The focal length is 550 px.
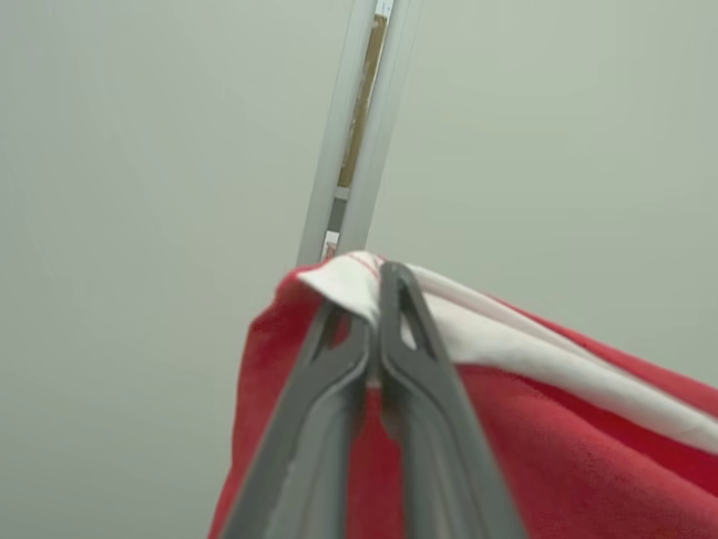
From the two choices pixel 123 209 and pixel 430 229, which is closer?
pixel 123 209

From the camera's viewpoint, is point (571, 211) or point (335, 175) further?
point (571, 211)

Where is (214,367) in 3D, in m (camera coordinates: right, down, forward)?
(-0.189, 0.127, 0.713)

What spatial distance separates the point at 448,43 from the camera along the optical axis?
693 millimetres

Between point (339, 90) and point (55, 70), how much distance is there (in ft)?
1.11

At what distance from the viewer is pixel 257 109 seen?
0.67m

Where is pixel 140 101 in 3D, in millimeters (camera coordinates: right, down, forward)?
(-264, -204, 642)

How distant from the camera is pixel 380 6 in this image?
2.217 ft

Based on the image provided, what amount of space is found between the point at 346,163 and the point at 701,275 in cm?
60.7

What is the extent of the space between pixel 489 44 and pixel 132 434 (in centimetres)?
68.9

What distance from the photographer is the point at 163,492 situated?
0.72 meters

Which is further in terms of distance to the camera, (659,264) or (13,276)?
(659,264)

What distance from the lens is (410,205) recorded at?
2.383 feet

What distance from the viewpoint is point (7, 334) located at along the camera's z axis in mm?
642

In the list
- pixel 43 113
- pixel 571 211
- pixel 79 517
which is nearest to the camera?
pixel 43 113

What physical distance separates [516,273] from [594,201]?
6.24 inches

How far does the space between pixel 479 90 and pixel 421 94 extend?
0.08m

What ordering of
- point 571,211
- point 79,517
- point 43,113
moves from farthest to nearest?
point 571,211, point 79,517, point 43,113

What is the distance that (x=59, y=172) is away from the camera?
0.63m

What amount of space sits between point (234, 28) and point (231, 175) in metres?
0.18

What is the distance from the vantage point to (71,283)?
0.65 m

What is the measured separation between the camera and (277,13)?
25.87 inches

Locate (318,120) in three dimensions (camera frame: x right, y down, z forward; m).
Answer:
(-0.052, -0.195, 0.693)
